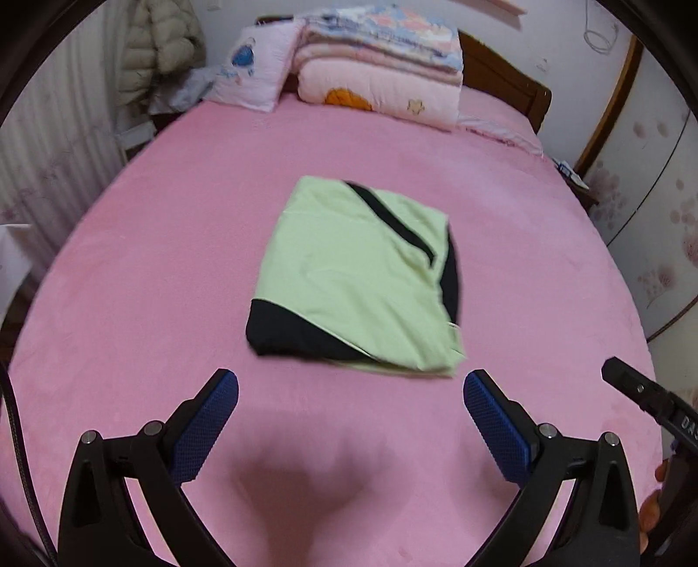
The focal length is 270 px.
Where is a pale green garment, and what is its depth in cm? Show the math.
Position in the image: (335, 264)
Edges: (265, 255), (441, 294)
Span in pixels = sqrt((441 - 265)^2 + (294 - 255)^2) = 180 px
Real span ≈ 22.9 cm
Distance = focal length * real span / span in pixels = 270 * 22.9 / 180 = 34.4 cm
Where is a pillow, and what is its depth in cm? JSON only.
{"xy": [251, 79], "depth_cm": 66.5}
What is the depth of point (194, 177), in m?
0.484
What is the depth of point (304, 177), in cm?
42.8
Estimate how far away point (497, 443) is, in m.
0.071
